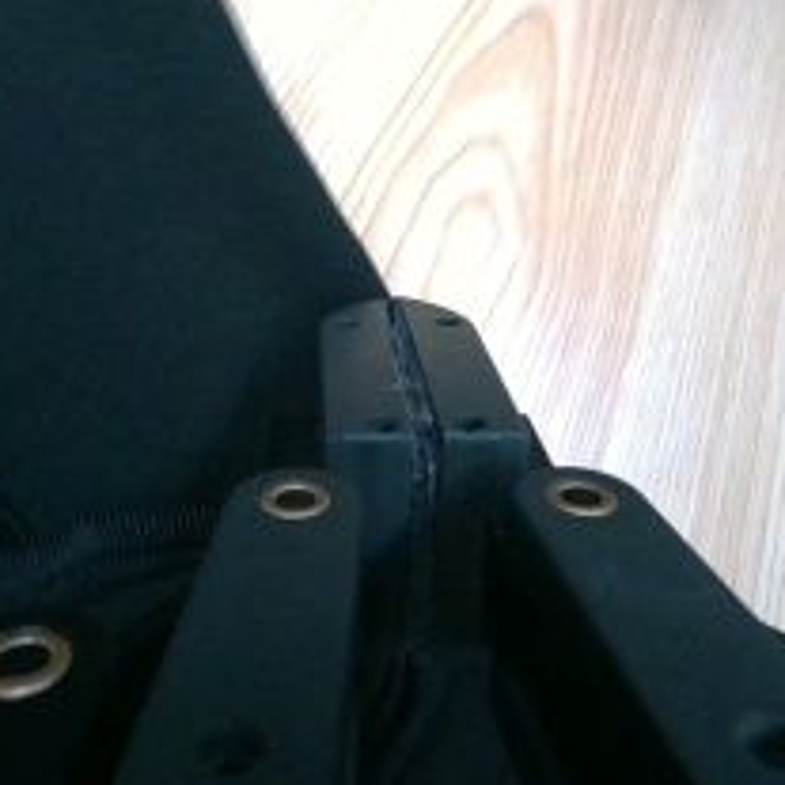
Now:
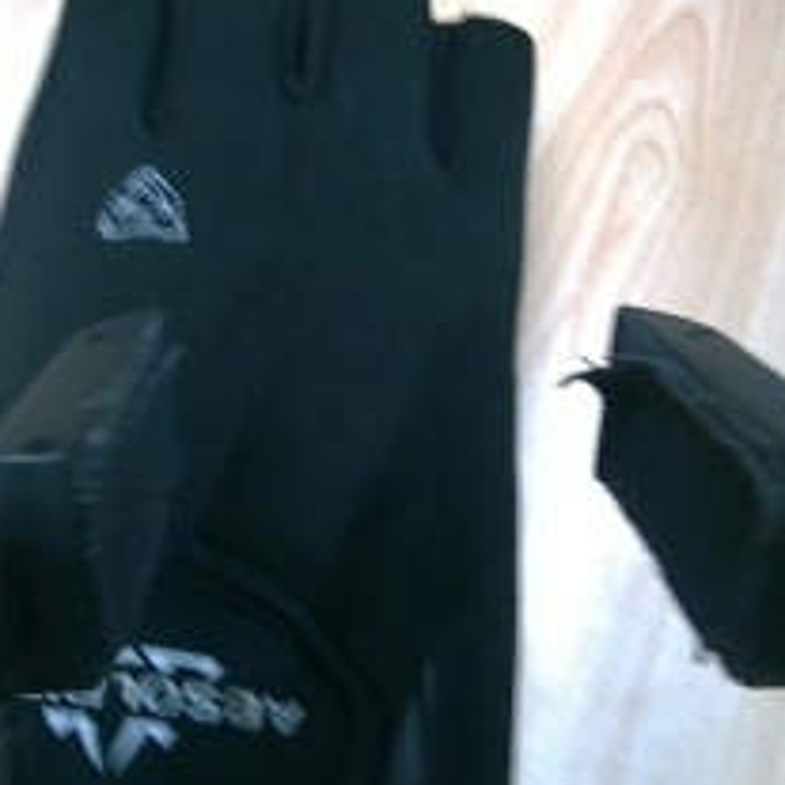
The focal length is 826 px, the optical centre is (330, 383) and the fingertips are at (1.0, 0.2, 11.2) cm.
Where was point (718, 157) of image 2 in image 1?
[569, 216]
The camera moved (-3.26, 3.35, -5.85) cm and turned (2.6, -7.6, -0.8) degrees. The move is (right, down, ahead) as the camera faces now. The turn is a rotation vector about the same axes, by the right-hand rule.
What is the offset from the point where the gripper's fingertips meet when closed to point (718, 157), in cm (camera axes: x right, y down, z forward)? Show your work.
In image 1: (569, 216)
Lens distortion: small
Without the rotation = (569, 216) rotated by (-2.6, 7.6, 0.8) degrees = (693, 252)
Parallax in y = 252 - 157 = 95 px
Pixels from centre = 252 - 383 = -131 px
Depth = (focal length * move down - pixels from centre * move ahead) / parallax = (826 * 3.35 - (-131) * (-5.85)) / 95 = (2767.1 - 766.35) / 95 = 2000.75 / 95 = 21.1 cm
Right of the camera = (x - centre x) * depth / focal length = (718 - 330) * 21.1 / 826 = 9.9 cm
Down from the camera = (y - centre y) * depth / focal length = (157 - 383) * 21.1 / 826 = -5.8 cm
Offset = (right, down, depth) - fingertips = (9.9, -5.8, 21.1) - (1.0, 0.2, 11.2) = (8.9, -6.0, 9.9) cm
If I closed now, would that point be between the fingertips? no
